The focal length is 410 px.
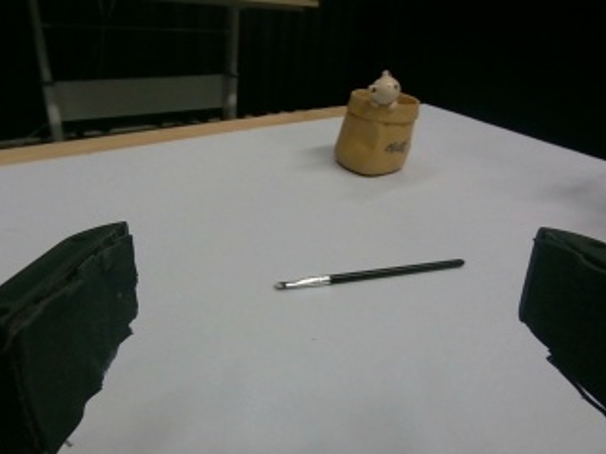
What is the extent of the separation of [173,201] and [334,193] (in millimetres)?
152

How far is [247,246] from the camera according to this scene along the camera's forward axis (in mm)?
306

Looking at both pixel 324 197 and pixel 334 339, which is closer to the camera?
pixel 334 339

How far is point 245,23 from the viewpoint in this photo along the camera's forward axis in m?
1.979

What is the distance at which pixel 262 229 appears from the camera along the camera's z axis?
1.082ft

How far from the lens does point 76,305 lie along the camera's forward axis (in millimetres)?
67

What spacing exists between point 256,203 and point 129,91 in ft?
5.090

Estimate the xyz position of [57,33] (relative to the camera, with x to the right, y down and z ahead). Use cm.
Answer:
(-93.6, -74.1, 152.8)

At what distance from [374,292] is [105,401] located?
0.565 ft

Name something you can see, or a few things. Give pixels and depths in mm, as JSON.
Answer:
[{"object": "brush", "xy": [370, 275], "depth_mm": 290}]

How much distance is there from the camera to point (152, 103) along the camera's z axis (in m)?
1.746

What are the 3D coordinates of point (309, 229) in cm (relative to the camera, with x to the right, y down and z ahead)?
(0.5, 0.2, 33.9)

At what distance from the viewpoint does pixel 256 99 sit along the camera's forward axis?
7.393ft

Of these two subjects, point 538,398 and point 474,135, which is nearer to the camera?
point 538,398

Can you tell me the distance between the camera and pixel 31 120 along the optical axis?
183.3 centimetres

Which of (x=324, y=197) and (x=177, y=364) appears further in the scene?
(x=324, y=197)

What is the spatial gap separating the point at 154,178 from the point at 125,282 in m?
0.322

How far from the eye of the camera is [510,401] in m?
0.215
